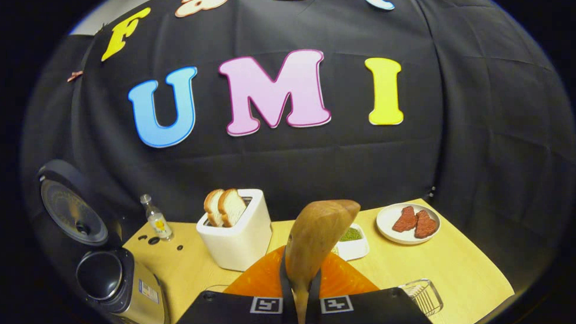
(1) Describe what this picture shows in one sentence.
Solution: A gripper holds an object with a wooden handle over a light wooden table set with a white toaster, bread and a plate of meat-like pieces, in front of a black cloth with colourful letters.
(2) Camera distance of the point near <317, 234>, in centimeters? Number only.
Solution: 8.1
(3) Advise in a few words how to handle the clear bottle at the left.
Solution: Grip gently and keep it upright.
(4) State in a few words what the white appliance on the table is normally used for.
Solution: Toasting slices of bread.
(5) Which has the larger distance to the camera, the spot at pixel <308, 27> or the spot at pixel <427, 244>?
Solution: spot at pixel <308, 27>
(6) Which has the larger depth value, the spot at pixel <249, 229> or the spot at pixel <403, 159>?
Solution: spot at pixel <403, 159>
